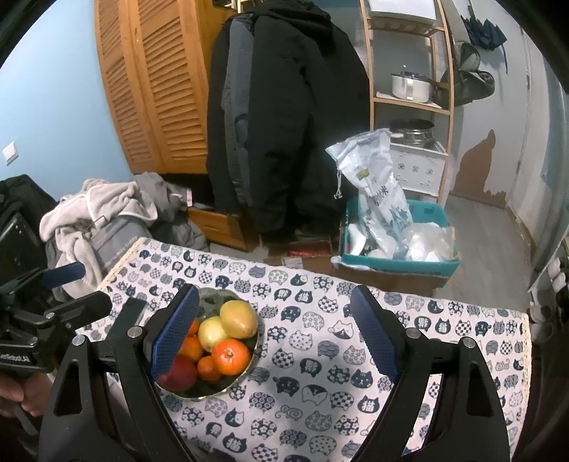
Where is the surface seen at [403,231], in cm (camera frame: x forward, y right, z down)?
(54.0, 36.0, 0.3)

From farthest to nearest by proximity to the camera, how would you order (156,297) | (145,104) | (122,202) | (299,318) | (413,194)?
(145,104)
(413,194)
(122,202)
(156,297)
(299,318)

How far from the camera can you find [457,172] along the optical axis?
3.731ft

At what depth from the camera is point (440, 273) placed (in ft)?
1.537

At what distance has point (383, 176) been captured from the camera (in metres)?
0.582

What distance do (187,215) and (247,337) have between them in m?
0.898

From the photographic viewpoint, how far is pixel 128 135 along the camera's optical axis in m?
0.905

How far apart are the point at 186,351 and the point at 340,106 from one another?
0.693 meters

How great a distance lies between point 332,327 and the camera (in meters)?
0.374

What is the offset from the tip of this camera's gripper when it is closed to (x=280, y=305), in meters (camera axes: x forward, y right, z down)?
(0.297, 0.009, 0.115)

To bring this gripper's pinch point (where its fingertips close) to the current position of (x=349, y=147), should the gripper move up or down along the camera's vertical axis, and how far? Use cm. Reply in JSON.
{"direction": "up", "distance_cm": 24.3}

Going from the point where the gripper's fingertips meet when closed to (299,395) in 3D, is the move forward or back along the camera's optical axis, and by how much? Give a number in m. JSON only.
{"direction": "forward", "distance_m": 0.152}

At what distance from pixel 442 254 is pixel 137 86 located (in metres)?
1.282

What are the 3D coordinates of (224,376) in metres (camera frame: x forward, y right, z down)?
(0.330, -0.092, 0.270)

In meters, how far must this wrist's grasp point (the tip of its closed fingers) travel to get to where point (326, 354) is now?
0.290

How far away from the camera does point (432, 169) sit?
57.8 centimetres

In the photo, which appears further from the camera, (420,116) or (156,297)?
(420,116)

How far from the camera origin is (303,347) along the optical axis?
34.4 cm

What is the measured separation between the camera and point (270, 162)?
0.564 m

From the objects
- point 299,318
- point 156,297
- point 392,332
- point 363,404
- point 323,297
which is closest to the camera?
point 392,332

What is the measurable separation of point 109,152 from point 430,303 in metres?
1.508

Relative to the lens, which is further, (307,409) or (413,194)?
(413,194)

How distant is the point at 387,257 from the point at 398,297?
0.180m

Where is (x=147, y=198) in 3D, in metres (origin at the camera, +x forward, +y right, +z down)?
(0.748, -0.496, -0.123)

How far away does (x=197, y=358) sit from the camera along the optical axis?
333 millimetres

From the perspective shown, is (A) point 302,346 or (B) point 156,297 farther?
(B) point 156,297

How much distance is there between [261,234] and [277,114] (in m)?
0.625
